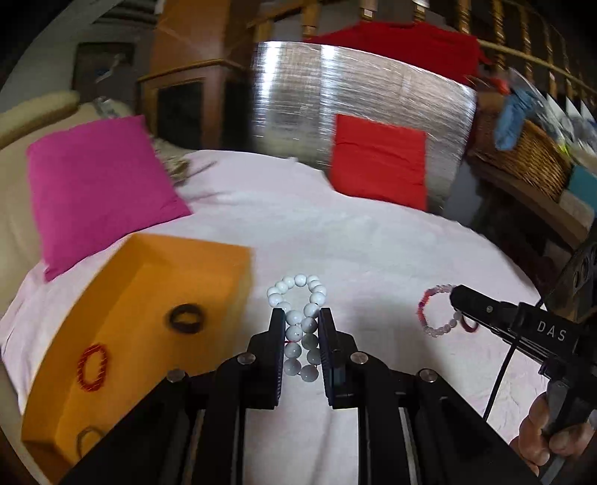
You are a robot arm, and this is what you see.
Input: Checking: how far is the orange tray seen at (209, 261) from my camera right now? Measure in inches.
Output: ~11.7 in
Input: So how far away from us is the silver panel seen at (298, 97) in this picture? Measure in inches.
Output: ~32.7 in
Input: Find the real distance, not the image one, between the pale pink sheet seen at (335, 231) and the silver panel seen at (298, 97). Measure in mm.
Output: ~738 mm
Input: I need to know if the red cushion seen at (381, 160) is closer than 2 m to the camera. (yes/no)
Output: yes
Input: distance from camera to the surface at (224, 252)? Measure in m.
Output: ~0.284 m
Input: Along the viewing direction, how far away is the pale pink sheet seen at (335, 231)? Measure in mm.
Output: ~482 mm
